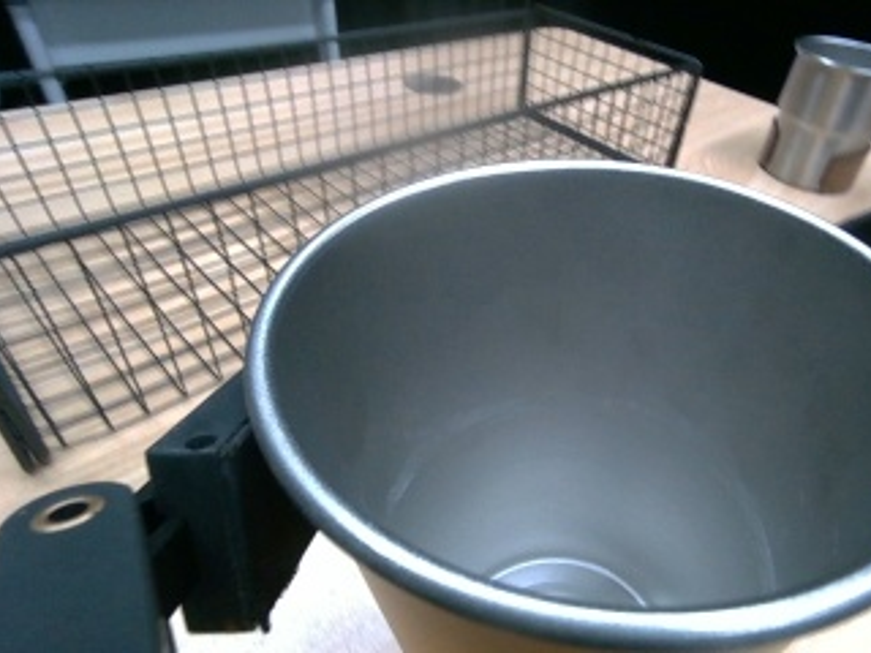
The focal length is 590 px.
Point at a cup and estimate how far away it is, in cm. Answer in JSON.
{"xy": [847, 74], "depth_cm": 36.6}
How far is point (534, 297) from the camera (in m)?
0.102
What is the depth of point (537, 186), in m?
0.092
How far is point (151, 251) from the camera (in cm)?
28.6
